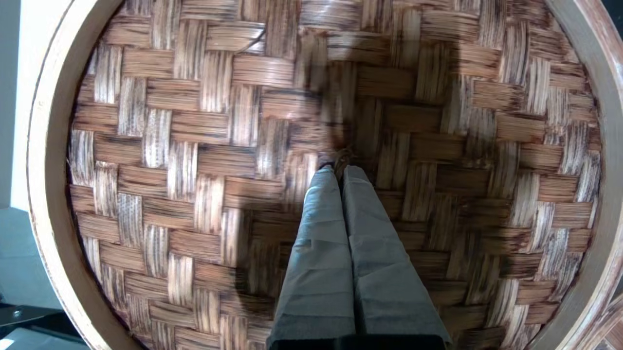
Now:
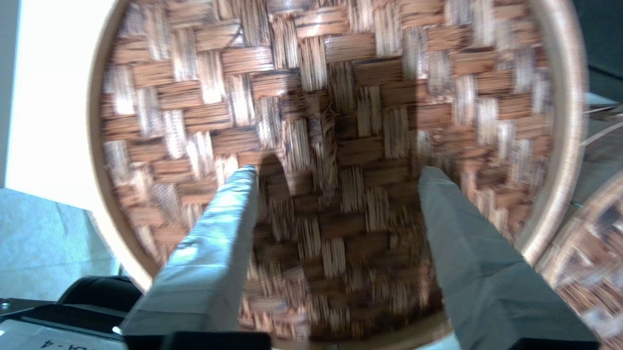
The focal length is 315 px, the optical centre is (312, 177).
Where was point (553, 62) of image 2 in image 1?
[605, 146]
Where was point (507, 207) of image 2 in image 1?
[530, 304]
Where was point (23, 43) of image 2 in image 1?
[18, 67]
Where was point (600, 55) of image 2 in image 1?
out of view
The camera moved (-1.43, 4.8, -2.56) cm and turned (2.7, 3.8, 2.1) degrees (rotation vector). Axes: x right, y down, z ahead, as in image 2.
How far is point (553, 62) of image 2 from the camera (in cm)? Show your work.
In image 1: (605, 146)
Lens distortion: small
With the camera's turn undone = (605, 146) rotated by (-2.7, -3.8, -2.1) degrees = (566, 153)
Shift in y = 153 - 62 = 91 px
Pixels from centre = 153 - 177 = -24 px
Depth = (focal length * move down - pixels from centre * move ahead) / shift = (315 * 4.8 - (-24) * (-2.56)) / 91 = (1512 - 61.44) / 91 = 1450.56 / 91 = 15.9 cm
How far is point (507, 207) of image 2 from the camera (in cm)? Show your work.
In image 1: (530, 304)
Lens distortion: small
With the camera's turn undone = (530, 304) rotated by (-2.7, -3.8, -2.1) degrees = (509, 308)
Shift in y = 308 - 207 = 101 px
Pixels from centre = 308 - 177 = 131 px
Depth = (focal length * move down - pixels from centre * move ahead) / shift = (315 * 4.8 - 131 * (-2.56)) / 101 = (1512 - (-335.36)) / 101 = 1847.36 / 101 = 18.3 cm
